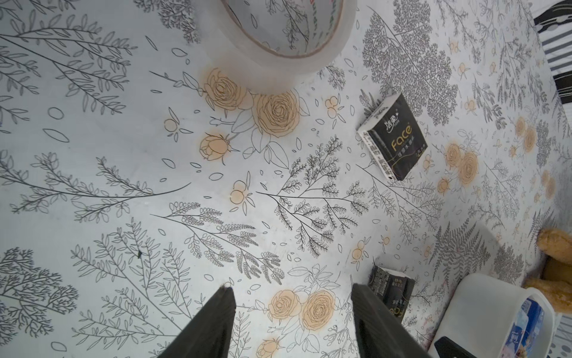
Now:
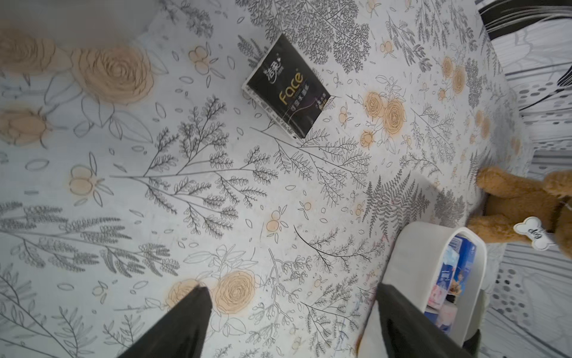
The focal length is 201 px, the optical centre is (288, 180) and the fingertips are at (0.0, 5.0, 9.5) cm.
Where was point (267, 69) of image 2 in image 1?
[387, 121]
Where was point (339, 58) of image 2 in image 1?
[431, 112]
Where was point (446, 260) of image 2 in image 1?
[516, 322]
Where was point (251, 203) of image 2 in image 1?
[345, 230]
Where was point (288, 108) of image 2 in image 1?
[396, 154]
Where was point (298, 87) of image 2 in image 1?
[407, 137]
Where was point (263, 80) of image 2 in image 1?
[381, 129]
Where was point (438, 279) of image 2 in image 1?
[508, 340]
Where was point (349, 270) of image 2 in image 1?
[411, 310]
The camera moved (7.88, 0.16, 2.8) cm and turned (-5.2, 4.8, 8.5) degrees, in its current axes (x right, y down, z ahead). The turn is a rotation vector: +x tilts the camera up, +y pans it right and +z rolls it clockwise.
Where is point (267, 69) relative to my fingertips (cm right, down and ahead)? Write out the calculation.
In image 1: (387, 121)
Lens distortion: small
Without the rotation = (387, 121) rotated by (5.2, -4.8, -8.5) degrees = (359, 90)
Shift in x = 359 - 267 = 92 px
Pixels from centre = 359 - 288 = 71 px
Depth = (focal length · move right - pixels from centre · move ahead) / shift = (201 · 7.88 - 71 · 2.8) / 92 = (1583.88 - 198.8) / 92 = 1385.08 / 92 = 15.1 cm
Right of the camera ≈ -1.6 cm
Down from the camera ≈ -7.8 cm
Offset = (right, down, depth) - fingertips = (-1.6, -7.8, 15.1) - (0.0, 5.0, 9.5) = (-1.6, -12.8, 5.6) cm
Between the fingers? no
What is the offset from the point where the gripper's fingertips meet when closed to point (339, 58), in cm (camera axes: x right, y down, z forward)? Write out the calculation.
In image 1: (431, 112)
Lens distortion: small
Without the rotation = (431, 112) rotated by (5.2, -4.8, -8.5) degrees = (399, 76)
Shift in x = 399 - 339 = 60 px
Pixels from centre = 399 - 288 = 111 px
Depth = (focal length · move right - pixels from centre · move ahead) / shift = (201 · 7.88 - 111 · 2.8) / 60 = (1583.88 - 310.8) / 60 = 1273.08 / 60 = 21.2 cm
Right of the camera ≈ 5.4 cm
Down from the camera ≈ -12.0 cm
Offset = (right, down, depth) - fingertips = (5.4, -12.0, 21.2) - (0.0, 5.0, 9.5) = (5.4, -17.0, 11.7) cm
Between the fingers? no
